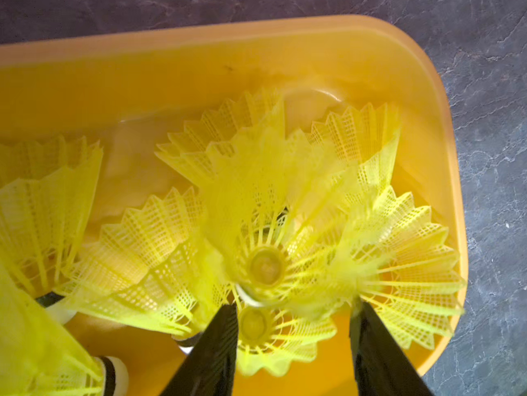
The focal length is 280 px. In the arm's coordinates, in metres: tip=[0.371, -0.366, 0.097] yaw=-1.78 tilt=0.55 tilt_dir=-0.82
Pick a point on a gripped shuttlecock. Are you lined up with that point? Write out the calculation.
Gripped shuttlecock: at (2, 197)
Going straight down, the gripper lands at: (251, 243)
Gap right in the picture ≈ -0.091 m
Gap up in the picture ≈ 0.040 m
Picture right, in the arm's axes = (cos(yaw), sin(yaw)) = (cos(-1.78), sin(-1.78)) = (-0.208, -0.978)
Picture up, in the arm's axes = (-sin(yaw), cos(yaw)) = (0.978, -0.208)
Move = gap right * picture right + gap up * picture up = -0.091 * (-0.208, -0.978) + 0.040 * (0.978, -0.208) = (0.058, 0.081) m
Target = tip + move = (0.371, -0.366) + (0.058, 0.081) = (0.429, -0.285) m
Length of the move = sqrt(0.058^2 + 0.081^2) = 0.100 m
Lined up (within 0.02 m)? 0.100 >= 0.02, so no
